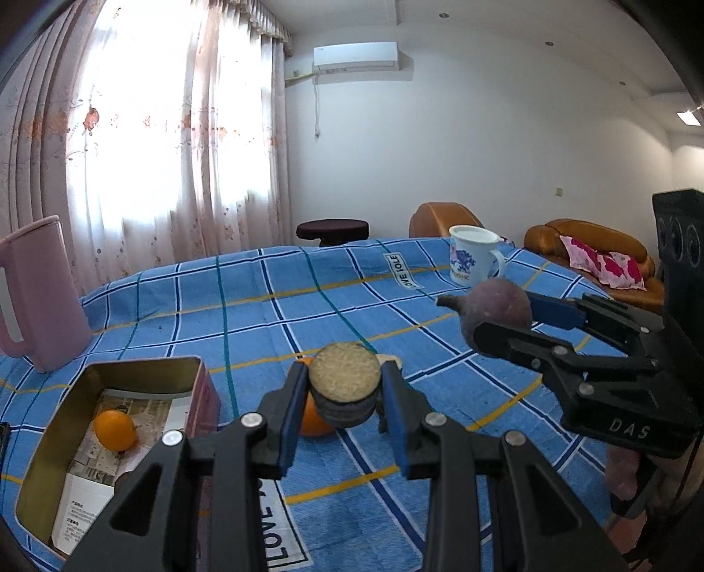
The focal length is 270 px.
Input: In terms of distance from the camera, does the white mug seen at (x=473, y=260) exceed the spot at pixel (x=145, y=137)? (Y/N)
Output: N.
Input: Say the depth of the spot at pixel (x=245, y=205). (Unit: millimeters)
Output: I'd say 1768 millimeters.
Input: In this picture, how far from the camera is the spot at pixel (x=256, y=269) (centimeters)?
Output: Somewhere near 42.7 centimeters.
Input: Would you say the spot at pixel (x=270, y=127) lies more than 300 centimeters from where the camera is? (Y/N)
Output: N.
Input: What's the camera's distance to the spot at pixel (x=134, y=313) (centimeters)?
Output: 34.3 centimeters, roughly.
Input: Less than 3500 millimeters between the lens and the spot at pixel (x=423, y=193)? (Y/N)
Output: Y.
